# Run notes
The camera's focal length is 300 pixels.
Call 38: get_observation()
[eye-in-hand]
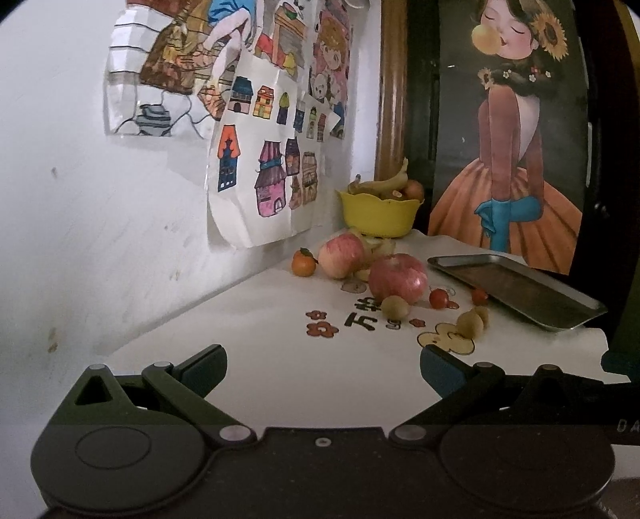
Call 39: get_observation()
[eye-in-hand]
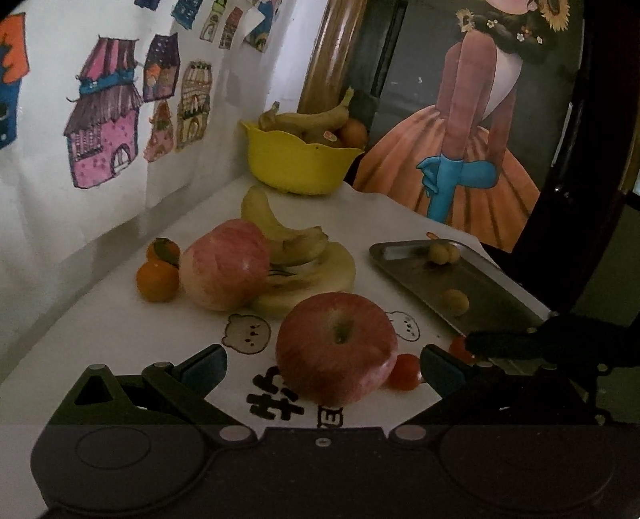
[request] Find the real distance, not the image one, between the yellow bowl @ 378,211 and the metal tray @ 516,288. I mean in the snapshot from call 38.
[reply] 0.339 m
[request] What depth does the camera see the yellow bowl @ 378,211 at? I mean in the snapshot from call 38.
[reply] 0.644 m
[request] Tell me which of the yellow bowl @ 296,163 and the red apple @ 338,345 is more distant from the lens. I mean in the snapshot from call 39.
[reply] the yellow bowl
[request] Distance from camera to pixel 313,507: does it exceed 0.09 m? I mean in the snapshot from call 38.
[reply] no
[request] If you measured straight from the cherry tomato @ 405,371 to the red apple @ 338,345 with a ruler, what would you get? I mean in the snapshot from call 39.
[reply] 0.066 m
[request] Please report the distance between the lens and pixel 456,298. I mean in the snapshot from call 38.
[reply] 0.385 m
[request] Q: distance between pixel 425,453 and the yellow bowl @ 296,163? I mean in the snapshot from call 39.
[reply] 0.431 m
